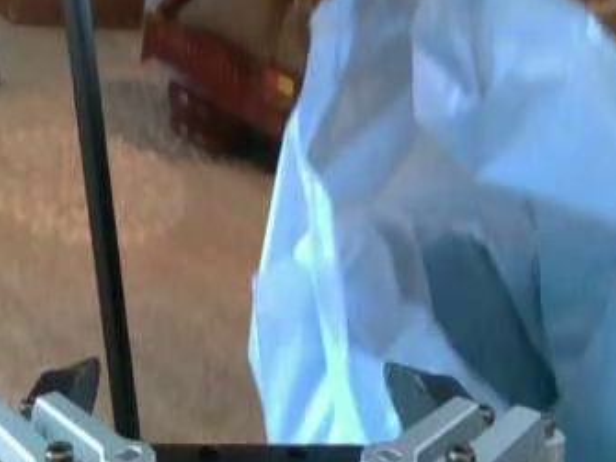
**Check which of the surface at column 34, row 429 and the surface at column 227, row 10 is farther from the camera.**
surface at column 227, row 10

**Tell me which of the surface at column 120, row 45 and the surface at column 267, row 43 sits nearer to the lens.**
surface at column 267, row 43

**Estimate the camera's range to the surface at column 193, row 35. Use cm. Roughly is fine. Leave out the unit.**
105

**Please report the distance between the lens and the surface at column 241, row 94. Use cm. Roughly is fine. Leave out the unit.**
103

**Less than 81cm from the camera: is that where the surface at column 166, row 146 is?**
No.

**Work out how far the surface at column 227, row 10 is from the surface at column 241, row 94. Use cm. Roughly is fine. Leave out the unit.**
11

